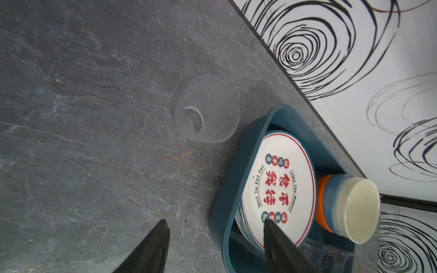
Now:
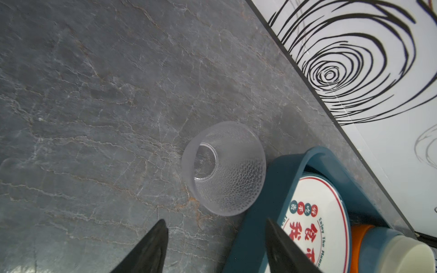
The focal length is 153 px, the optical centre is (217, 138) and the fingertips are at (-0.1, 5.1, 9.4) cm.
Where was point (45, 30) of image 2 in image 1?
[55, 9]
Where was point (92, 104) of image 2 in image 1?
[97, 70]
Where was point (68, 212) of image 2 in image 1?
[84, 155]
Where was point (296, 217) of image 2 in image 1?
[271, 167]
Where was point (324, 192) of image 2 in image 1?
[293, 147]
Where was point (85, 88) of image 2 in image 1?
[91, 57]
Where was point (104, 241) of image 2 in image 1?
[115, 180]
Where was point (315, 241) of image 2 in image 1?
[288, 188]
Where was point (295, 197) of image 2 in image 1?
[269, 151]
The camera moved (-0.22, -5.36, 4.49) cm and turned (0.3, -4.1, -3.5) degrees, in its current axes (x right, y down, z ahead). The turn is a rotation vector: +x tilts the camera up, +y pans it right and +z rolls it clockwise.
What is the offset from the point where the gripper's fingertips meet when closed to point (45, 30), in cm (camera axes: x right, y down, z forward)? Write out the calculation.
Match in image 1: (55, 9)
Lens distortion: small
Corrected for the turn = (55, 9) rotated by (-0.3, 4.1, 3.5) degrees = (85, 10)
Disparity in x = 85 − 45 = 40 px
Pixels from centre = 85 − 217 = -132 px
Depth = (focal length × move right − pixels from centre × move ahead) / disparity = (153 × (-0.22) − (-132) × 4.49) / 40 = (-33.66 − (-592.68)) / 40 = 559.02 / 40 = 14.0 cm
Right of the camera ≈ -15.7 cm
Down from the camera ≈ -9.3 cm
Offset = (right, down, depth) − fingertips = (-15.7, -9.3, 14.0) − (-0.1, 5.1, 9.4) = (-15.6, -14.4, 4.6) cm
Between the fingers? no
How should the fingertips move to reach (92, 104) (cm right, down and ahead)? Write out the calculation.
Match in image 1: (97, 70)
Lens distortion: small, but non-square pixels can throw off triangulation
Estimated depth ≈ 15.4 cm
Right of the camera = (x − centre x) × depth / focal length = (92 − 217) × 15.4 / 153 = -12.6 cm
Down from the camera = (y − centre y) × depth / focal length = (104 − 138) × 15.4 / 153 = -3.4 cm
Offset = (right, down, depth) − fingertips = (-12.6, -3.4, 15.4) − (-0.1, 5.1, 9.4) = (-12.5, -8.5, 6.0) cm
Between the fingers? no
